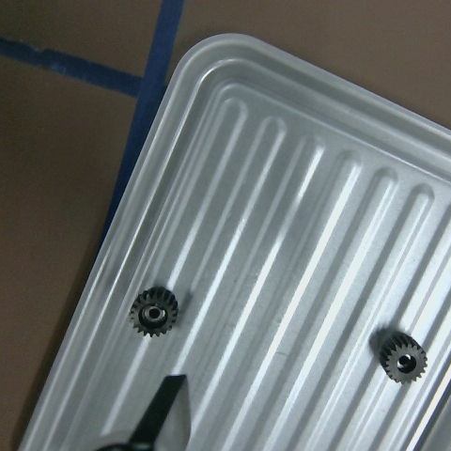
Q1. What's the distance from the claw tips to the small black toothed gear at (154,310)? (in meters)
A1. Roughly 0.094 m

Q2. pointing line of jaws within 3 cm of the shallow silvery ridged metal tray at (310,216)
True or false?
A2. False

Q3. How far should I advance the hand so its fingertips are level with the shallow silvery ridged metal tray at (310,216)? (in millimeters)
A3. Roughly 64 mm

